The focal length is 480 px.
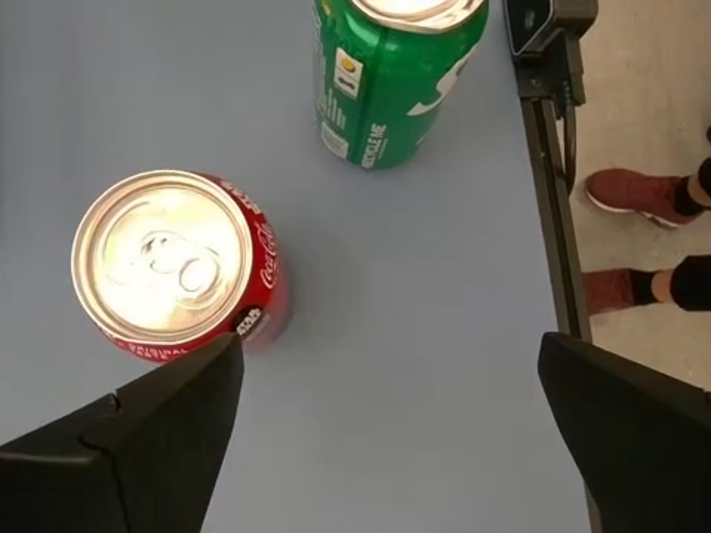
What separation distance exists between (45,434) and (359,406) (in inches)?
8.26

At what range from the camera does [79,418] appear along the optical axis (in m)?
0.065

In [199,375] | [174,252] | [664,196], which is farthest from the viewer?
[664,196]

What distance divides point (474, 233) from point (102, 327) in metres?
0.204

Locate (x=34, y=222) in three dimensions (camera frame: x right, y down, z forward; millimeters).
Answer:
(-175, -24, 257)

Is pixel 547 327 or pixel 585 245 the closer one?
pixel 547 327

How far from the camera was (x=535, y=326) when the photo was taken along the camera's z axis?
274 millimetres

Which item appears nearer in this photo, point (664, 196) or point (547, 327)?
point (547, 327)

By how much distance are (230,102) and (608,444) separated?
258 millimetres

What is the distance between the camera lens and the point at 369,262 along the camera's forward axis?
10.64 inches

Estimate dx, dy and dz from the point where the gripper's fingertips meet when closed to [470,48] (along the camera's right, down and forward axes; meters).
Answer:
(0.033, -0.100, 0.066)

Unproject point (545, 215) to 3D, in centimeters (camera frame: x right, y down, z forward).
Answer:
(11.2, -3.0, 28.3)

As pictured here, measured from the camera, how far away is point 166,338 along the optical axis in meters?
0.138

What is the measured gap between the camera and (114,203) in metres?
0.143

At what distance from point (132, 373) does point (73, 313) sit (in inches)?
1.81

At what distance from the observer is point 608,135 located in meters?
1.357

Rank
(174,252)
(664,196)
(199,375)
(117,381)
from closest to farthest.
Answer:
(199,375) < (174,252) < (117,381) < (664,196)

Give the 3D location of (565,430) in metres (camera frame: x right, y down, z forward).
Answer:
(0.042, 0.033, 0.097)

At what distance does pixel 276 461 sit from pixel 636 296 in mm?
1137

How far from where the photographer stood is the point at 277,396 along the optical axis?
25.6 centimetres

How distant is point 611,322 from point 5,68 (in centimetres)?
127.6

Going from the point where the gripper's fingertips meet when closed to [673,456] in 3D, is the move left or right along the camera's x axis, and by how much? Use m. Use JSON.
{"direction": "right", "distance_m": 0.038}

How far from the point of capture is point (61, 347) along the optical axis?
0.249 metres

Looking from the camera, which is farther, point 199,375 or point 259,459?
point 259,459

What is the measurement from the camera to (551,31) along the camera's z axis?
0.842ft

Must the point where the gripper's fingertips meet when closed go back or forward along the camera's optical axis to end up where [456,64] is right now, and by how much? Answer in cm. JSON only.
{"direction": "forward", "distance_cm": 6.9}

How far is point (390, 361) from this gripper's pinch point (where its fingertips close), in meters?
0.158
